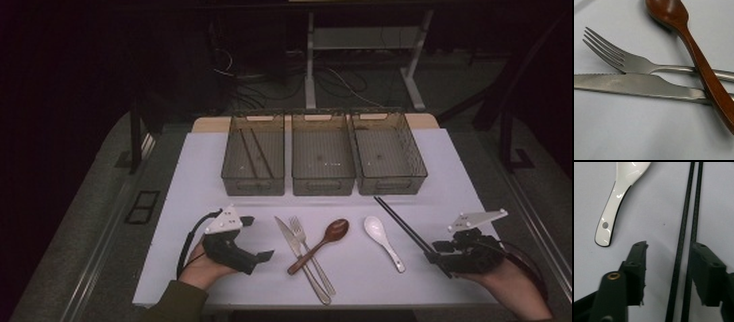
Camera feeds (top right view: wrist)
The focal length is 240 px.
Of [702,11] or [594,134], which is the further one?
[702,11]

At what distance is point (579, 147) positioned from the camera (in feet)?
0.463

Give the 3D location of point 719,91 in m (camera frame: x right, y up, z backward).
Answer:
(0.045, -0.008, -0.176)

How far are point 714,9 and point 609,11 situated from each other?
0.405ft

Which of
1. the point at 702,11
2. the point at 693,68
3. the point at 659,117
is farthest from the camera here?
the point at 702,11

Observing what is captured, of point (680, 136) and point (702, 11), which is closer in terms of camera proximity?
point (680, 136)

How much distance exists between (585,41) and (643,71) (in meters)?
0.052

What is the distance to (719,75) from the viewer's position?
0.674ft

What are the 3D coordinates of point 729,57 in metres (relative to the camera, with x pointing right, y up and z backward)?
(0.067, 0.020, -0.231)

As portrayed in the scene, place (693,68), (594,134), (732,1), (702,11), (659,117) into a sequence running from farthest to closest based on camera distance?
(732,1), (702,11), (693,68), (659,117), (594,134)

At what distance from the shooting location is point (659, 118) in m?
0.170

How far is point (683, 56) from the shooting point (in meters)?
0.218

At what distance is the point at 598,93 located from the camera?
170 millimetres

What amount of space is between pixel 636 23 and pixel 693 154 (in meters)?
0.136

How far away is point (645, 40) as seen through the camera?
0.221 metres

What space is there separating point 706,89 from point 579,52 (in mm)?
105

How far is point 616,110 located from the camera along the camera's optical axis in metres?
0.165

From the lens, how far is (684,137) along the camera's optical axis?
16.5 centimetres

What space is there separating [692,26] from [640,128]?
13.5cm

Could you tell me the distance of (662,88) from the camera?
183mm

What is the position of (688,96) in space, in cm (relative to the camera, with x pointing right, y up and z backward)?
(2.4, -1.2, -18.3)

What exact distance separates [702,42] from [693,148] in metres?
0.113

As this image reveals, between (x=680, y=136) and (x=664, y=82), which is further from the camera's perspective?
(x=664, y=82)
